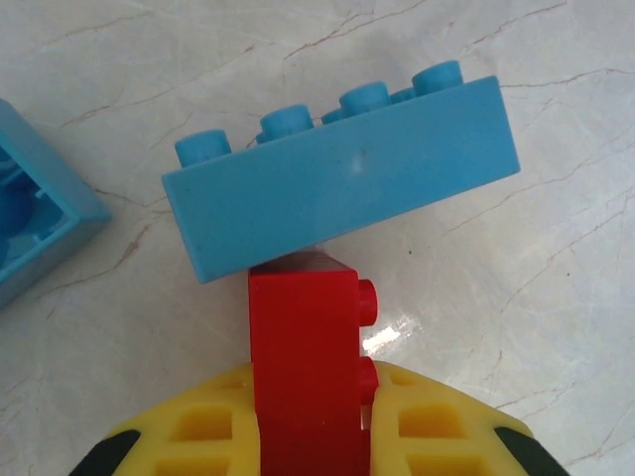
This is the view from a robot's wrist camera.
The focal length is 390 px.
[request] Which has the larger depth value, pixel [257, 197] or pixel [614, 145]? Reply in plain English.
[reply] Pixel [614, 145] lies farther out.
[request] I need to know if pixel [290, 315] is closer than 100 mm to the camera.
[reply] yep
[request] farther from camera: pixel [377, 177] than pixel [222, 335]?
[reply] nope
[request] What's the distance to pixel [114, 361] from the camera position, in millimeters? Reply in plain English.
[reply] Pixel [114, 361] sits about 92 mm away.
